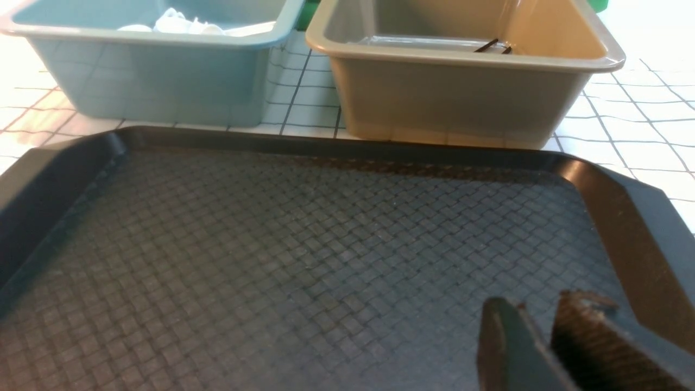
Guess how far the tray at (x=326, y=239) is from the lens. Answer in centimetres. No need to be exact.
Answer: About 33 centimetres.
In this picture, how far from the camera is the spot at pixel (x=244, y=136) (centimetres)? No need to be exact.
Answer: 41 centimetres.
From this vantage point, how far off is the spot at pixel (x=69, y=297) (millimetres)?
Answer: I'd say 292 millimetres.
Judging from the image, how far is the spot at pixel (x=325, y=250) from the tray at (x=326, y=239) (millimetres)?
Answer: About 10 millimetres apart.
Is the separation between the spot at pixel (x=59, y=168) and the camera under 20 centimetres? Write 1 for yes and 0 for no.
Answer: 0
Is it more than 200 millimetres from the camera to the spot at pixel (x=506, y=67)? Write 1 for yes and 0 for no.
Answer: 1
